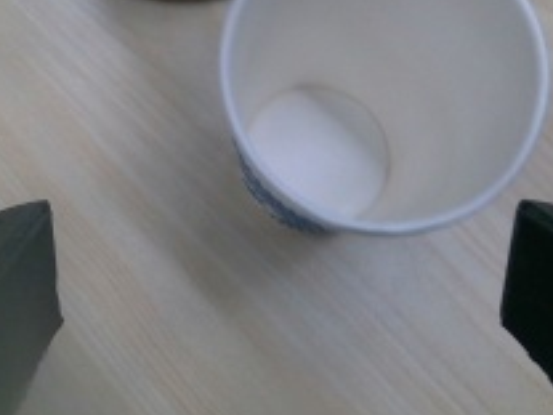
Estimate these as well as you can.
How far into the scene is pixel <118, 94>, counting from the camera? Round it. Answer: ~22 cm
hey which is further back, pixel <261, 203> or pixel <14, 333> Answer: Pixel <261, 203>
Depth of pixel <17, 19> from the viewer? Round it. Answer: ~22 cm
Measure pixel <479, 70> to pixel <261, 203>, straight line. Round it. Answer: ~9 cm
